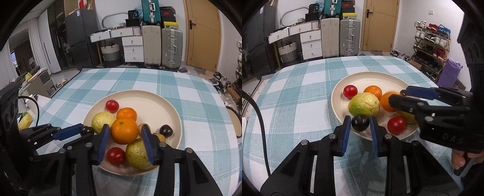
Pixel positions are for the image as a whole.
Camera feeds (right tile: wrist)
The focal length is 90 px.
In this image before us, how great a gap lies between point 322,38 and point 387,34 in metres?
1.748

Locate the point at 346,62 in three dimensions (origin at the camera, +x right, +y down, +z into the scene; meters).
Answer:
(-0.068, -0.155, 0.421)

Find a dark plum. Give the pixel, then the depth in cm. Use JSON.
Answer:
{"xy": [360, 123], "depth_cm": 12.0}

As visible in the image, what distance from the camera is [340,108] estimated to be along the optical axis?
203 mm

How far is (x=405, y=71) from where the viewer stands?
1.357 ft

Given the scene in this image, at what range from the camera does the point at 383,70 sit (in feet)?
1.271

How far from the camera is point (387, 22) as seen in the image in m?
1.875

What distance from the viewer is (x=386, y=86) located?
11.13 inches

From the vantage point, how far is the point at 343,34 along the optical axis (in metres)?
1.373

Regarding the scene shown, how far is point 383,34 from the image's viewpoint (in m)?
2.100

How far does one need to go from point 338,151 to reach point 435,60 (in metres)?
2.119

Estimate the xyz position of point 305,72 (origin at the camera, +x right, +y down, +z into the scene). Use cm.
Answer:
(-23.3, -9.2, 33.5)

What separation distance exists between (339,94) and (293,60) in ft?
5.958

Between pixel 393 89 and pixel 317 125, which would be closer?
pixel 317 125

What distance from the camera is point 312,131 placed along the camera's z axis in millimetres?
166

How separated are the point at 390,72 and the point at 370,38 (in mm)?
2192

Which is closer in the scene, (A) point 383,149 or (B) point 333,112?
(A) point 383,149

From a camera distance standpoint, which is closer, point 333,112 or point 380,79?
point 333,112
